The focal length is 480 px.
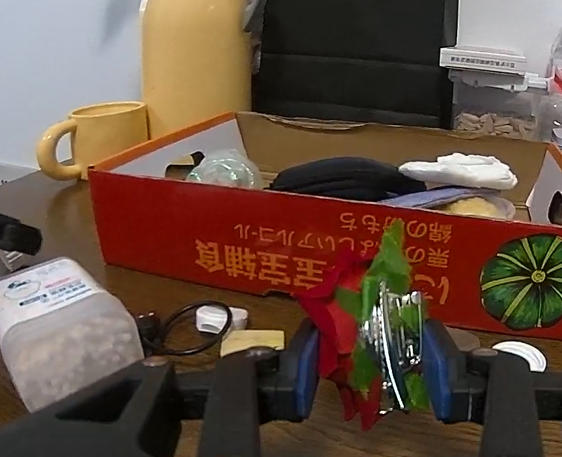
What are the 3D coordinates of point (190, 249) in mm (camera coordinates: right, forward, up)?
(-57, 303, -13)

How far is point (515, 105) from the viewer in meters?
0.50

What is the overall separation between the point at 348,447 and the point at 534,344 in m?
0.13

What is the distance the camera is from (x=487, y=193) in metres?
0.28

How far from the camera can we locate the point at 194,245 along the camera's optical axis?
0.986ft

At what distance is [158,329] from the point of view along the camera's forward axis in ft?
0.86

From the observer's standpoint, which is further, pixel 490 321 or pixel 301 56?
pixel 301 56

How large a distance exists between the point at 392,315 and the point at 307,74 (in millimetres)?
542

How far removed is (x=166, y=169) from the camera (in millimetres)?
398

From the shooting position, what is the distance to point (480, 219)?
0.747ft

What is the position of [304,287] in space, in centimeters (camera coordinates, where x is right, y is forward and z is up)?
(1.3, 28.3, -3.5)

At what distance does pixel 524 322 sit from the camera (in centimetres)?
24.0

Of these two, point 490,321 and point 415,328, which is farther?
point 490,321

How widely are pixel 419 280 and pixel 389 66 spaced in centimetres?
39.0

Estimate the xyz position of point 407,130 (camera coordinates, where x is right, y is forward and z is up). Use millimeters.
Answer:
(119, 444, 94)

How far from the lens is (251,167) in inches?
15.56

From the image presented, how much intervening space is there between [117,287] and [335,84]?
1.355 ft

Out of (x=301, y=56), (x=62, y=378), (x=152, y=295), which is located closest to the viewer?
(x=62, y=378)

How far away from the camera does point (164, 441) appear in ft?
0.26

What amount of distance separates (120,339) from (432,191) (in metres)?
0.19

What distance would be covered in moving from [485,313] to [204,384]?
7.79 inches

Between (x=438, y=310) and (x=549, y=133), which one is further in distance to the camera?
(x=549, y=133)

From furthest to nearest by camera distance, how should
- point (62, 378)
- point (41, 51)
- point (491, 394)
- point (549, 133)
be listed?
point (41, 51)
point (549, 133)
point (62, 378)
point (491, 394)
